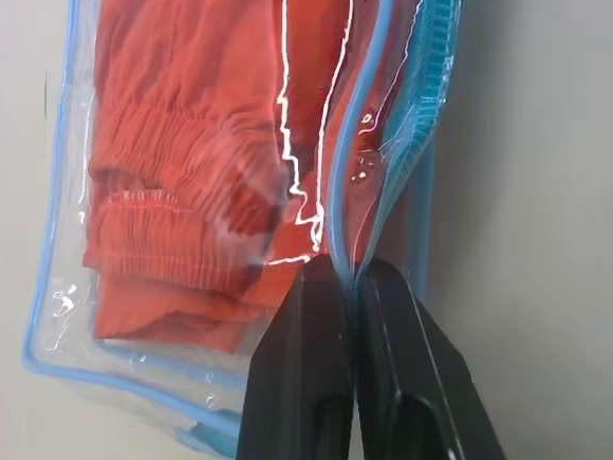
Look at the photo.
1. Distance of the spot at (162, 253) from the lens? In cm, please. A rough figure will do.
14 cm.
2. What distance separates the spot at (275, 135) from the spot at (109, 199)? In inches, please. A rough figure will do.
3 in.
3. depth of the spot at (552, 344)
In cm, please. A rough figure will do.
10 cm.
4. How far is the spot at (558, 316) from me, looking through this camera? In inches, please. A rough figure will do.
4 in.
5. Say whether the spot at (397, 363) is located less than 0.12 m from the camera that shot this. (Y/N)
Y.
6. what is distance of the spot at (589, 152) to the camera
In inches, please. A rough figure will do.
4 in.
